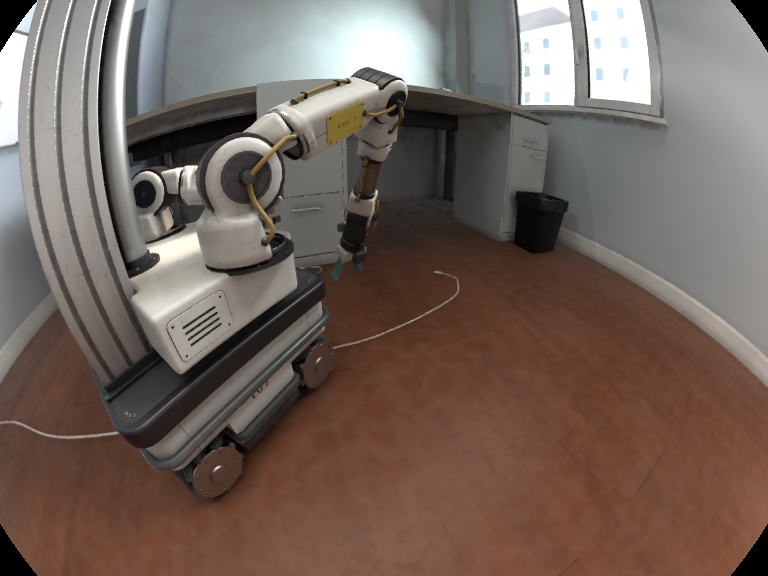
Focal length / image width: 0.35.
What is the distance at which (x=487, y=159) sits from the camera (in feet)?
4.411

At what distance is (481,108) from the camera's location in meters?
1.123

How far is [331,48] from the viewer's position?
151.8 cm

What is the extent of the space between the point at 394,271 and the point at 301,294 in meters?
0.664

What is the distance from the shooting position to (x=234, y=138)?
234 millimetres

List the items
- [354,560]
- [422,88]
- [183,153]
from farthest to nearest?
[183,153], [422,88], [354,560]

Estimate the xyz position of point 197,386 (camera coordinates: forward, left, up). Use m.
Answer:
(0.264, 0.229, -0.121)

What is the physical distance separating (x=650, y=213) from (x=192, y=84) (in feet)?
10.007

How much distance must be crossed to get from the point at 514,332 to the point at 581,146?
4.289 ft

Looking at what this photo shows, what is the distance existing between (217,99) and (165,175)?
1.777 ft

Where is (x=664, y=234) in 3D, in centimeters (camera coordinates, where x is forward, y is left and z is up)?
(80.1, -137.6, 26.2)

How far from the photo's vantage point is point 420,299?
89.5cm

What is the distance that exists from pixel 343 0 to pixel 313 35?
44.7 centimetres

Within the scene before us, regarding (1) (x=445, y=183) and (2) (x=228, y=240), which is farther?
(1) (x=445, y=183)

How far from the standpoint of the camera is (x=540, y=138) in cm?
119.7

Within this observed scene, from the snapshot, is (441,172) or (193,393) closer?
(193,393)

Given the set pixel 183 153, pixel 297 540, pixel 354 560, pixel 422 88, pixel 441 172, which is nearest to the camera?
pixel 354 560

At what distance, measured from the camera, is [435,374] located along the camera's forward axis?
0.605 metres

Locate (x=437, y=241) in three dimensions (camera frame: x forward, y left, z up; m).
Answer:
(1.395, -0.281, 0.244)

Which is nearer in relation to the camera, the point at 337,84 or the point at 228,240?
the point at 228,240

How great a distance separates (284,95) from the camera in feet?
2.062

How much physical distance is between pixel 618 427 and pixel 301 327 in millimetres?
734

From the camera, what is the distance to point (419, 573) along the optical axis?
9.19 inches
